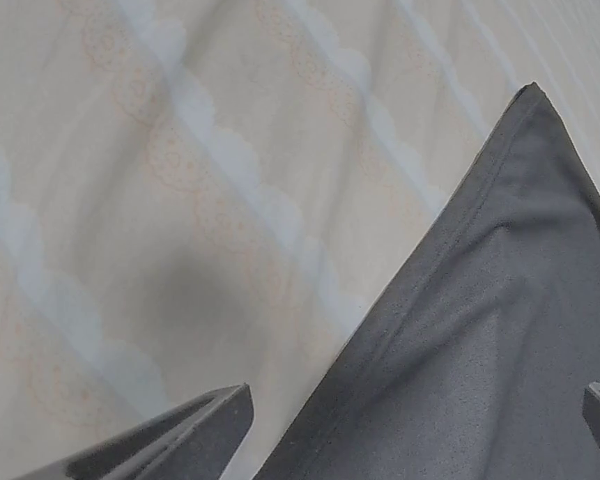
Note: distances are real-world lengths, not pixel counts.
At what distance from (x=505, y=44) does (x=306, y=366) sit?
28.9cm

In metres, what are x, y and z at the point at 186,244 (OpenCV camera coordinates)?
(-0.039, 0.002, 0.127)

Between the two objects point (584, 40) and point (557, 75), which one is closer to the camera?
point (557, 75)

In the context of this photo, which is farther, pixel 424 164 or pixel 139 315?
pixel 424 164

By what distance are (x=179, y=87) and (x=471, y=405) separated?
0.194 meters

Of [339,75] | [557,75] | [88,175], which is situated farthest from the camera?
[557,75]

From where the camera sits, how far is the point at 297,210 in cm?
14.4

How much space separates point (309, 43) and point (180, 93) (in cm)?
6.6

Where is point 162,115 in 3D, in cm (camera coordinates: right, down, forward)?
(-5.1, -4.3, 12.8)

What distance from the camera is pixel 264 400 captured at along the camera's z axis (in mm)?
128

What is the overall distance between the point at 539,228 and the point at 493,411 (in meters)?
0.126

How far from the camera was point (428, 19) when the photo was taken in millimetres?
201

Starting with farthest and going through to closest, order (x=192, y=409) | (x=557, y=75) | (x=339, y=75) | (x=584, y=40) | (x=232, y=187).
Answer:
(x=584, y=40)
(x=557, y=75)
(x=339, y=75)
(x=232, y=187)
(x=192, y=409)

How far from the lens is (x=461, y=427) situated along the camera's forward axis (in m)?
0.155

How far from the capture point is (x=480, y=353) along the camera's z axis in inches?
6.57

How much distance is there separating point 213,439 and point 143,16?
0.145 metres

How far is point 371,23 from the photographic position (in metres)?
0.177

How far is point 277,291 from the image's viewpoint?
0.137 meters

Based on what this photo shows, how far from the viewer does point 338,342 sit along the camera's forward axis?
0.143 m

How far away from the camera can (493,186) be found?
0.633 ft

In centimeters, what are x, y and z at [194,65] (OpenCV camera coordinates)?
(-4.4, -6.6, 13.5)

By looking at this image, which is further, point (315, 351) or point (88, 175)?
point (315, 351)

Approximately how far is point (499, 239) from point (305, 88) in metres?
0.136
